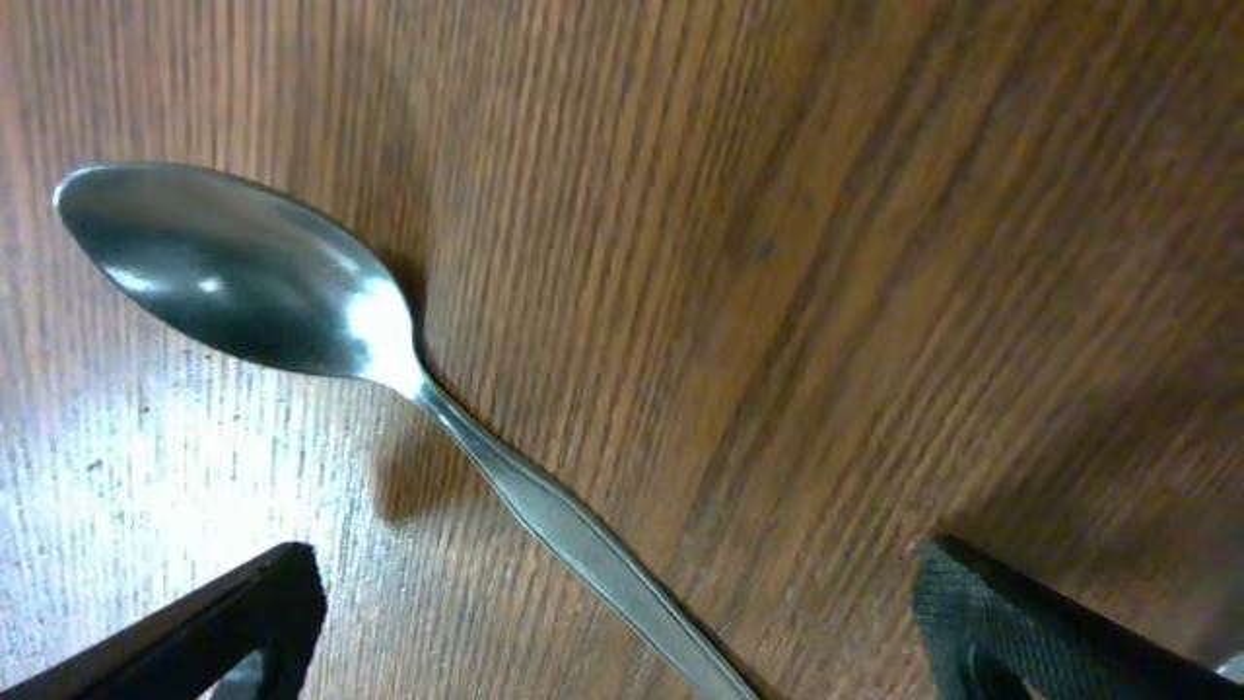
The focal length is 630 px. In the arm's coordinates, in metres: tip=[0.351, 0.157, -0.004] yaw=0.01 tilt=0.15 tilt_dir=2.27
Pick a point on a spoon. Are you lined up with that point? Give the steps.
Spoon: pixel (243, 269)
Spot straight below the gripper: (620, 547)
Error right in the picture ≈ -0.047 m
Error up in the picture ≈ 0.046 m
Picture right, in the arm's axes = (cos(yaw), sin(yaw)) = (cos(0.01), sin(0.01)) = (1.000, 0.010)
Picture up, in the arm's axes = (-sin(yaw), cos(yaw)) = (-0.010, 1.000)
Move = error right × picture right + error up × picture up = -0.047 × (1.000, 0.010) + 0.046 × (-0.010, 1.000) = (-0.047, 0.046) m
Goal = tip + move = (0.351, 0.157) + (-0.047, 0.046) = (0.304, 0.203) m
Distance to move = √((-0.047)² + 0.046²) = 0.066 m
Lined up (within 0.02 m)? 0.066 ≥ 0.02, so no
